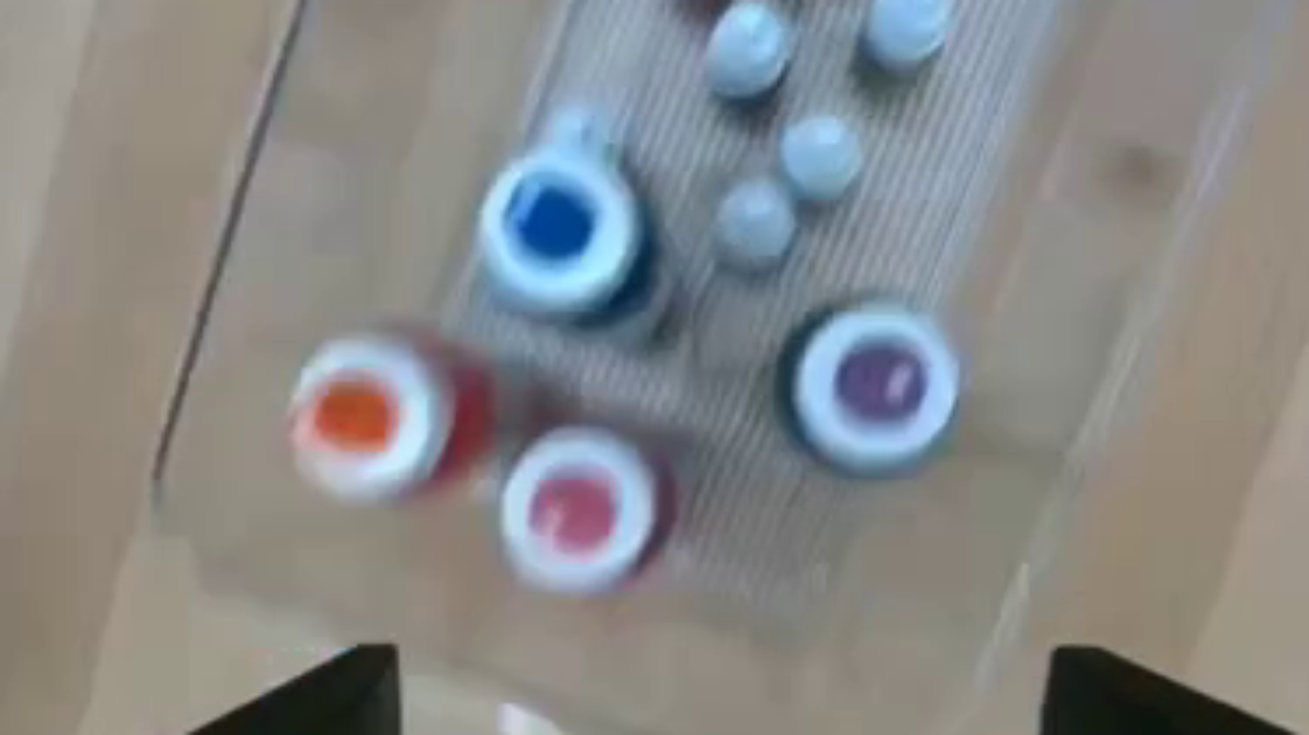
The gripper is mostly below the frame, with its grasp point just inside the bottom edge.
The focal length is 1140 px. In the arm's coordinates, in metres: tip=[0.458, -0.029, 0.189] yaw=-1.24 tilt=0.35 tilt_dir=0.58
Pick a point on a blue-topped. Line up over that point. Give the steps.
Blue-topped: pixel (547, 215)
Where the gripper would land: (698, 572)
Error right in the image ≈ -0.026 m
Error up in the image ≈ 0.069 m
Image right, in the arm's axes = (cos(yaw), sin(yaw)) = (cos(-1.24), sin(-1.24)) = (0.325, -0.946)
Image up, in the arm's axes = (-sin(yaw), cos(yaw)) = (0.946, 0.325)
Move = error right * image right + error up * image up = -0.026 * (0.325, -0.946) + 0.069 * (0.946, 0.325) = (0.057, 0.047) m
Goal = tip + move = (0.458, -0.029) + (0.057, 0.047) = (0.515, 0.018) m
Distance to move = sqrt(0.057^2 + 0.047^2) = 0.074 m
Lined up already (within 0.02 m)? 0.074 >= 0.02, so no
